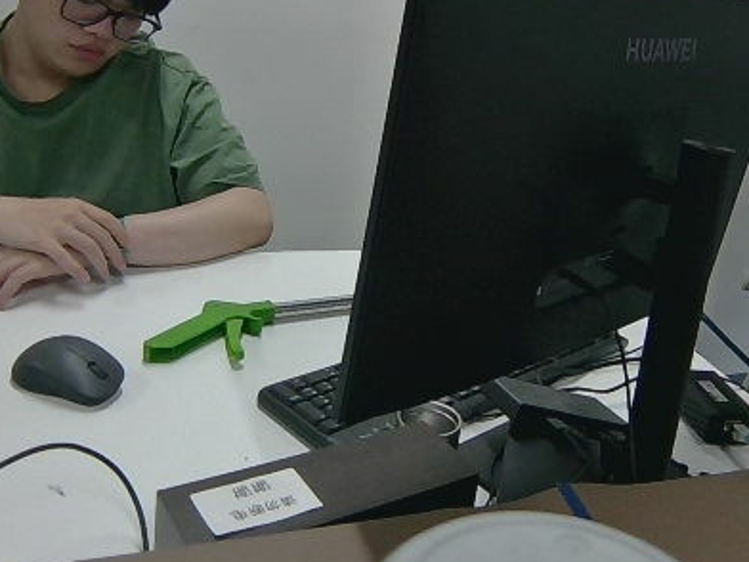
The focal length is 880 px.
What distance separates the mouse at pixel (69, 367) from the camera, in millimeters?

825mm

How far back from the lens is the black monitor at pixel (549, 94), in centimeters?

62cm

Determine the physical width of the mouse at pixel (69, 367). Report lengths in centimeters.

6cm

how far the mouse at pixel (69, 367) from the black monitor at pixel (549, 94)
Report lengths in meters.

0.53m

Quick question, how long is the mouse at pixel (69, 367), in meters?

0.10m

